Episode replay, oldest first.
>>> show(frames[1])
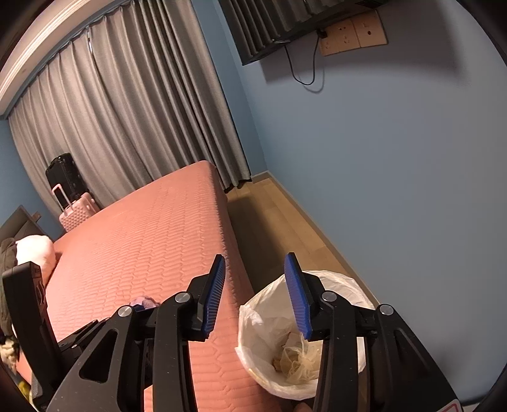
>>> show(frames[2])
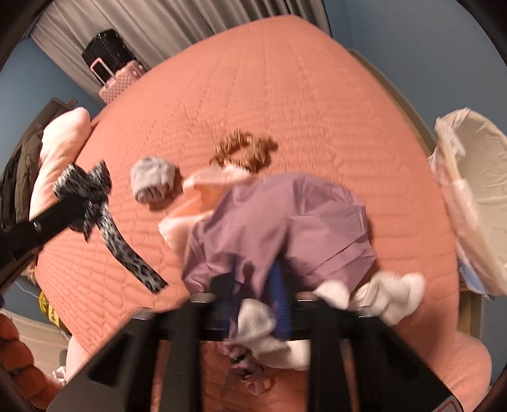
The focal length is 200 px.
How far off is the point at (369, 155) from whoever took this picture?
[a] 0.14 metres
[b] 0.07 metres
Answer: [a] 0.14 metres
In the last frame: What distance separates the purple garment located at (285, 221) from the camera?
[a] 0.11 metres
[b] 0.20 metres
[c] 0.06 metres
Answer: [a] 0.11 metres
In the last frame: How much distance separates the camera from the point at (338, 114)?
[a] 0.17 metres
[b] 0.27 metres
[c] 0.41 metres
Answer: [a] 0.17 metres
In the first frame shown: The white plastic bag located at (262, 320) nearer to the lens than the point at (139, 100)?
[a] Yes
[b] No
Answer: [a] Yes
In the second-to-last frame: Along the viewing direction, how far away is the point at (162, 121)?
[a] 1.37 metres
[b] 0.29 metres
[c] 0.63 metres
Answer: [a] 1.37 metres
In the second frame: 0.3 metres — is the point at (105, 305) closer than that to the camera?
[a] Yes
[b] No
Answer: [a] Yes
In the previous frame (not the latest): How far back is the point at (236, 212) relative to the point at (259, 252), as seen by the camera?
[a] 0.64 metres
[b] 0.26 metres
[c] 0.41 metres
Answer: [c] 0.41 metres
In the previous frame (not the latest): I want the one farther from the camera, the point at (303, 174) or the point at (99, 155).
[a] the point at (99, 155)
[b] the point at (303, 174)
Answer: [a] the point at (99, 155)
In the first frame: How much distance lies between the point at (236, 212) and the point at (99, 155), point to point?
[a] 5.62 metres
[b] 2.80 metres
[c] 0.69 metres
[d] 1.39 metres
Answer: [d] 1.39 metres
